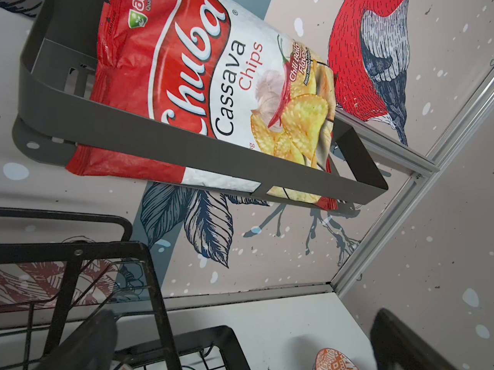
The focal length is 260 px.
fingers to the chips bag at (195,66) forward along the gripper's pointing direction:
17.6 cm
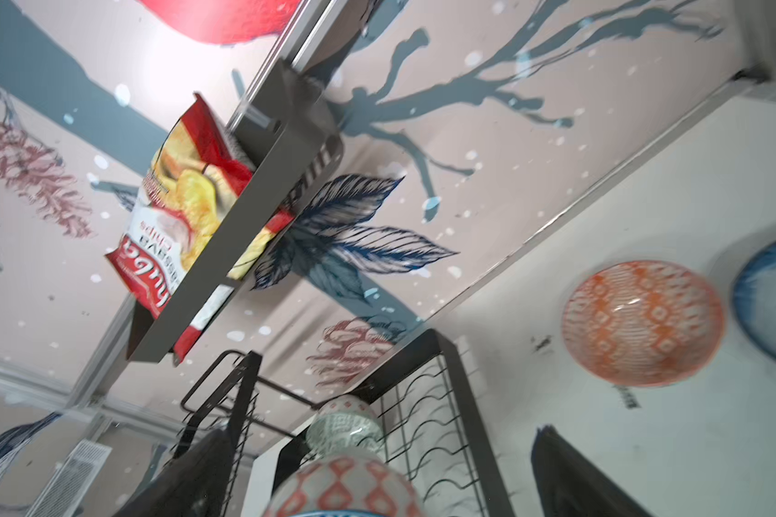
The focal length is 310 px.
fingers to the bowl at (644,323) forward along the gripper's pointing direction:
18.8 cm
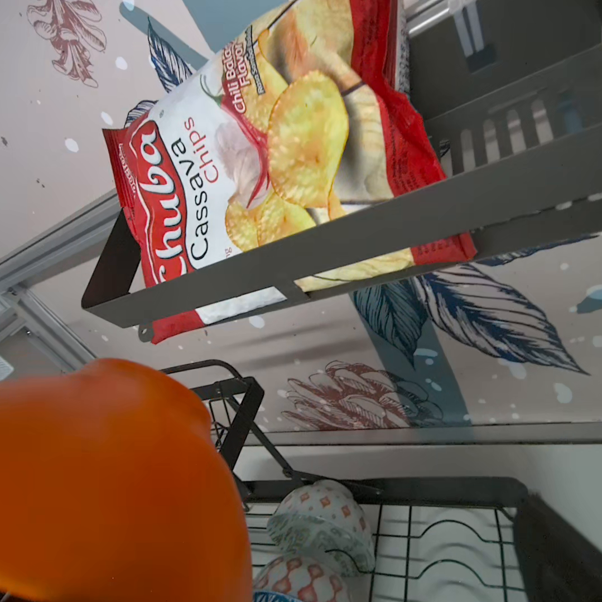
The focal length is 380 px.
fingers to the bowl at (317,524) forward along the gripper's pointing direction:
17.3 cm
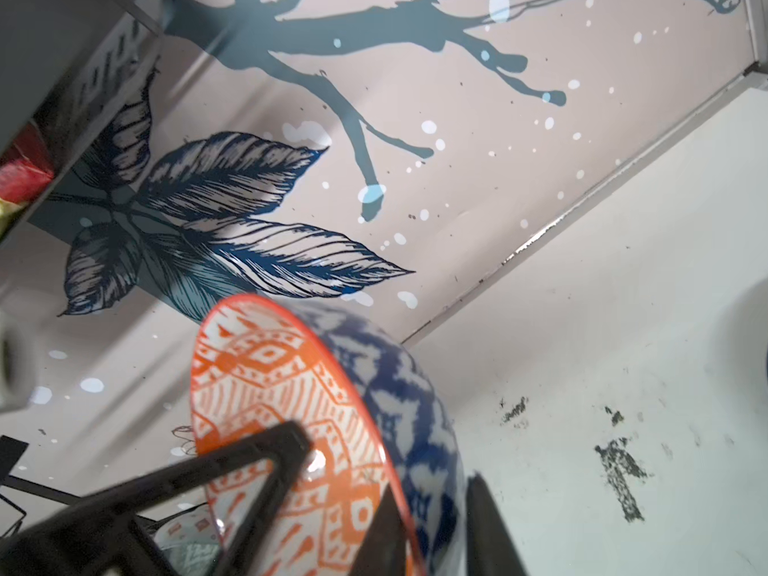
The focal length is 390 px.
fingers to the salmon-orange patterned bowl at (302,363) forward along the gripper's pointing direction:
5.8 cm
